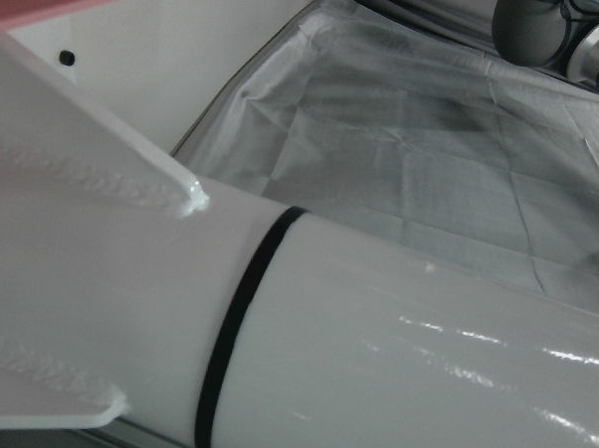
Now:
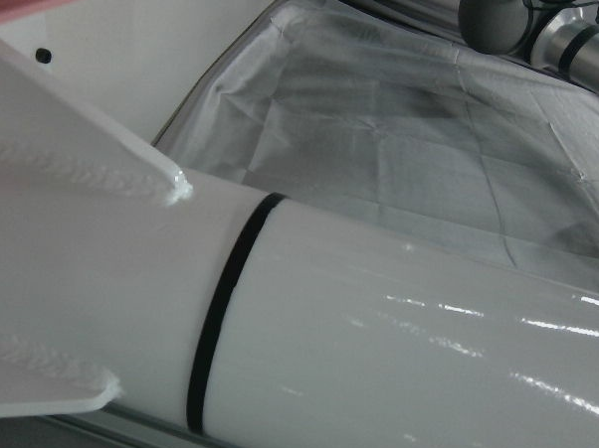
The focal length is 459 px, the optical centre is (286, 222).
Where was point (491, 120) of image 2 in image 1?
[522, 135]
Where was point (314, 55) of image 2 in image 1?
[342, 63]
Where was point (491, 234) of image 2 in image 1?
[518, 255]
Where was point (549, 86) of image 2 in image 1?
[585, 102]
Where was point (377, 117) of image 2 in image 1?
[404, 128]
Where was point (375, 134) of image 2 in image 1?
[401, 147]
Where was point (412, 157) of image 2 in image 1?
[438, 171]
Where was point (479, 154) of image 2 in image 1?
[508, 170]
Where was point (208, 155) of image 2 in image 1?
[230, 162]
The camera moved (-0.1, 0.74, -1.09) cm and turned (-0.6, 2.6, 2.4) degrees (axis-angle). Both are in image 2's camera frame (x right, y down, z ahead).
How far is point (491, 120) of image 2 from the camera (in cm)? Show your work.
Same point in image 1: (522, 135)
Lens distortion: small
Without the rotation = (522, 135) rotated by (0.6, -2.6, -2.4) degrees = (493, 123)
Shift in y = 123 − 120 = 3 px, too small to triangulate
Depth ≈ 91.4 cm
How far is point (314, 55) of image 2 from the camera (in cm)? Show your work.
Same point in image 1: (342, 63)
Lens distortion: small
Without the rotation = (342, 63) rotated by (0.6, -2.6, -2.4) degrees = (314, 57)
Shift in y = 57 − 55 = 2 px, too small to triangulate
Depth ≈ 93.5 cm
